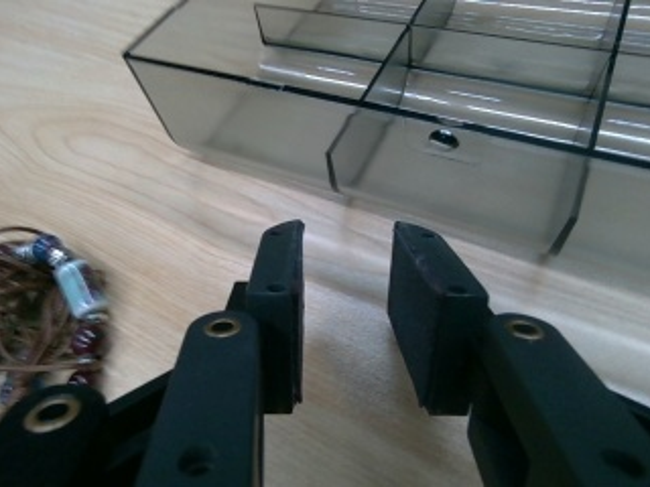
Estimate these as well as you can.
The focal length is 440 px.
> Where along the depth axis is point (x=588, y=457), counting from the camera? In centimetres, please. Number only.
4.7
> Let me know the depth of point (x=624, y=390). In centimetres, please. Number only.
9.9
> What is the distance between the camera and point (x=222, y=138)? In centimetres, please. Number only.
14.0
> Estimate depth: point (x=451, y=108). In centimetres, please. Number only.
15.5
> please estimate depth for point (x=135, y=400)
In centimetres, please. Number only.
6.3
> How far away does point (x=425, y=234) sit from the point where this was shot? In centimetres, please. Number only.
9.3
